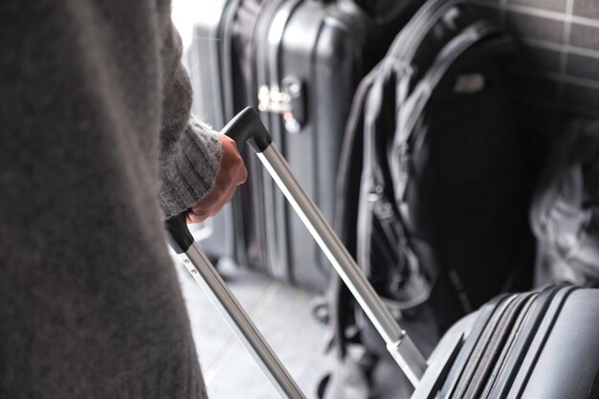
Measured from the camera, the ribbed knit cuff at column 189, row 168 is 5 ft away.
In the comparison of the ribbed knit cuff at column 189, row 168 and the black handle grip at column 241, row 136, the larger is the black handle grip.
